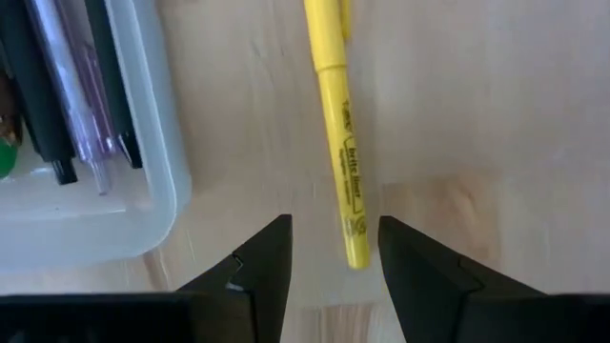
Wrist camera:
How much farther forward along the tool axis is the yellow pen seen at (340,151) than the fingertips in centimetres?
0.7 centimetres
For the gripper to line up with the yellow pen seen at (340,151), what vertical move in the gripper's frame is needed?
[1] 2.6 centimetres up
[2] 2.6 centimetres down
1
